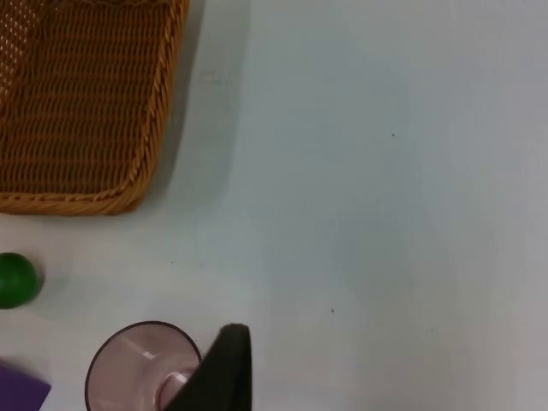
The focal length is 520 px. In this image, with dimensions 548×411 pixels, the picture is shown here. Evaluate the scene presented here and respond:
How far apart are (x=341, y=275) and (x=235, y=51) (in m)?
0.255

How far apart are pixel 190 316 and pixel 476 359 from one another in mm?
216

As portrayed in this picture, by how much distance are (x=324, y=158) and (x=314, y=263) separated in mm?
99

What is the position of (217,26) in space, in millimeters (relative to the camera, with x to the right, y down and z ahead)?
(-57, -199, 540)

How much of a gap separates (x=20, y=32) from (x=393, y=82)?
376mm

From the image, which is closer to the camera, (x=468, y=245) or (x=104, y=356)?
(x=104, y=356)

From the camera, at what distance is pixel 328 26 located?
52.6 cm

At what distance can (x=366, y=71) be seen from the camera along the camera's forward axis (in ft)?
1.631

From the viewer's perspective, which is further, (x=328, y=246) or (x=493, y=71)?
(x=493, y=71)

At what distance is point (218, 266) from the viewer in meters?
0.429

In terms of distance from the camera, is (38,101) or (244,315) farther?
(38,101)

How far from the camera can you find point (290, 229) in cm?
43.6

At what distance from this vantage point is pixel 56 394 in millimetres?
398

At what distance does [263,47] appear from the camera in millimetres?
522

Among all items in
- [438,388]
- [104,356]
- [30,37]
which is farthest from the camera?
[30,37]

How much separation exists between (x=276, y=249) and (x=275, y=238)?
0.40 inches

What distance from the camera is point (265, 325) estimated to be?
0.404 meters

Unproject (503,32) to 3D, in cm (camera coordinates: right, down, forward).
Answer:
(22.0, -17.9, 50.1)

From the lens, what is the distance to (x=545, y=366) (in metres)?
0.373

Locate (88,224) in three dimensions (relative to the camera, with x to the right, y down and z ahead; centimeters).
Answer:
(-16.0, 0.4, 45.7)

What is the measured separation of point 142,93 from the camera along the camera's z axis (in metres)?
0.504

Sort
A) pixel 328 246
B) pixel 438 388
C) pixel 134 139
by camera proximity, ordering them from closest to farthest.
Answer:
pixel 438 388 → pixel 328 246 → pixel 134 139

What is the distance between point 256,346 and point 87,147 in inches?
9.53
